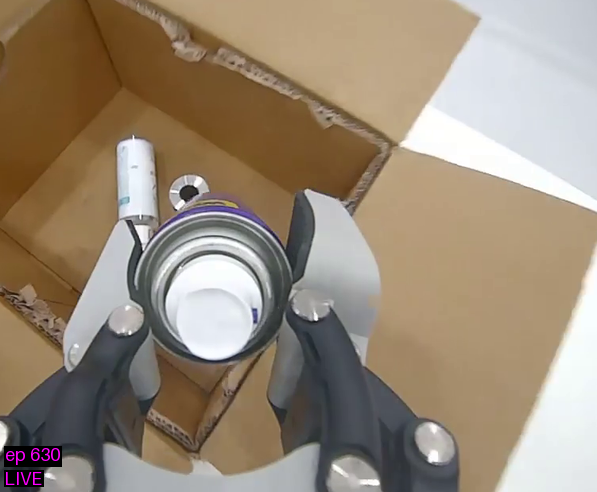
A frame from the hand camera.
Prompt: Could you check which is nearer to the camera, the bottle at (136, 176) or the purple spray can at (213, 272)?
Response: The purple spray can.

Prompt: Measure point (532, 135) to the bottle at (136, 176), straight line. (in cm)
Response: Around 128.3 cm.

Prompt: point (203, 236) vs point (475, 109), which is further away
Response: Point (475, 109).

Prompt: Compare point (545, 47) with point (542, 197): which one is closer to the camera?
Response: Point (542, 197).

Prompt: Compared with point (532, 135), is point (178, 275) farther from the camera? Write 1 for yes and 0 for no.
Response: 0

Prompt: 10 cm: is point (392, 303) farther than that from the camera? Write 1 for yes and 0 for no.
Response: 1

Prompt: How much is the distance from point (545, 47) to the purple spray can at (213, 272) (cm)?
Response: Around 167.7 cm.

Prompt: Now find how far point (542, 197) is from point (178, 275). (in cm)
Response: Around 22.9 cm.

